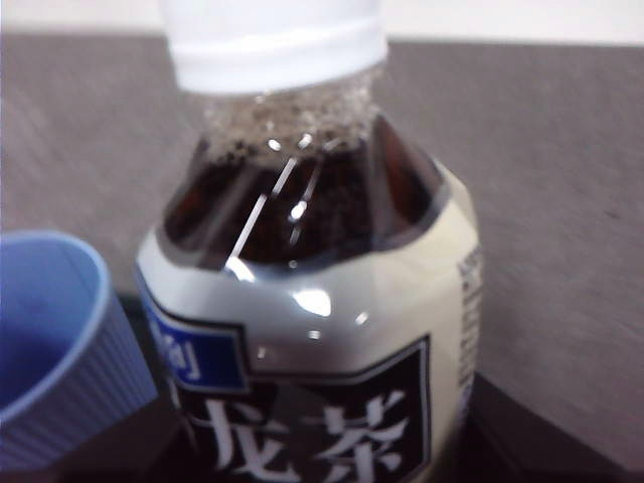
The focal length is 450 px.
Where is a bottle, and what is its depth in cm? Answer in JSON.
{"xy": [309, 262], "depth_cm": 6.2}
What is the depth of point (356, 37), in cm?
6.4
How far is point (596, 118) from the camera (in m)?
0.415
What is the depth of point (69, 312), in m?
0.189
